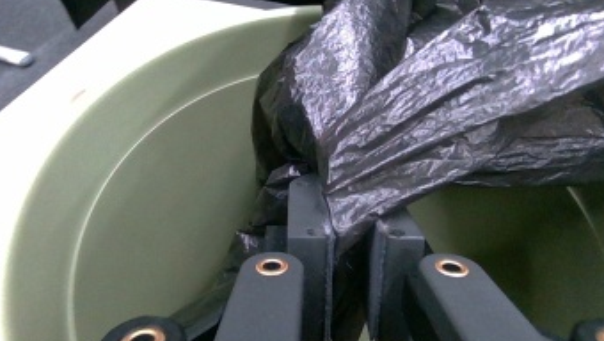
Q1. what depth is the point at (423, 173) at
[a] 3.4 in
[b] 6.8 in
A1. a

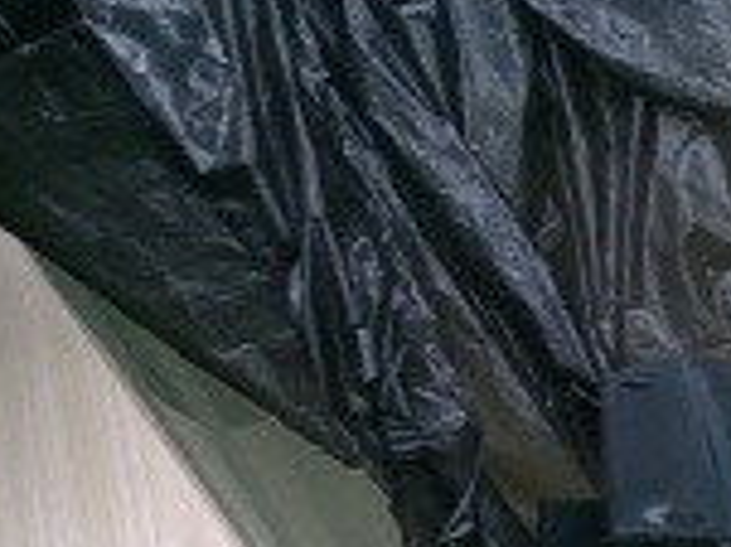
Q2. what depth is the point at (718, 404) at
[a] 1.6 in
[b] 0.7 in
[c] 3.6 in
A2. c

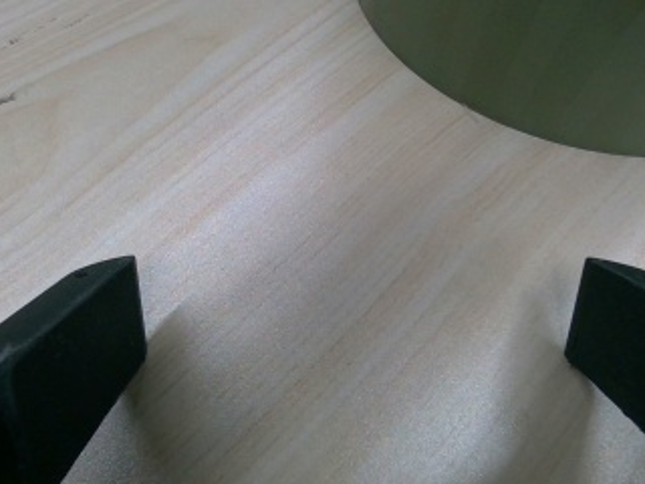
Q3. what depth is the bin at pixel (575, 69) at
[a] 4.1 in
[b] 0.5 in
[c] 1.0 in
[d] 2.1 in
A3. a

